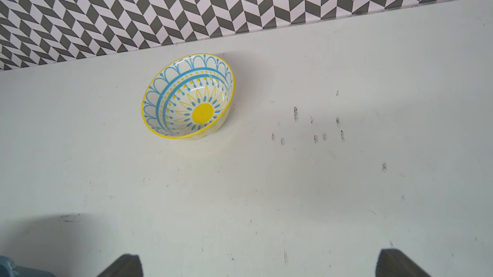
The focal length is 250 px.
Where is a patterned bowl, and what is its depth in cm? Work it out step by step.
Location: (186, 101)
Opposite edges: (187, 137), (189, 55)
Size in pixels = √((189 − 187)² + (137 − 55)²) = 82 px
Actual size ≈ 10.7 cm
Distance from the camera = focal length × actual size / size in pixels = 250 × 10.7 / 82 = 32.6 cm
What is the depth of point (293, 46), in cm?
38.9
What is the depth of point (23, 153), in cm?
39.5
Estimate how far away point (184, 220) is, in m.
0.278
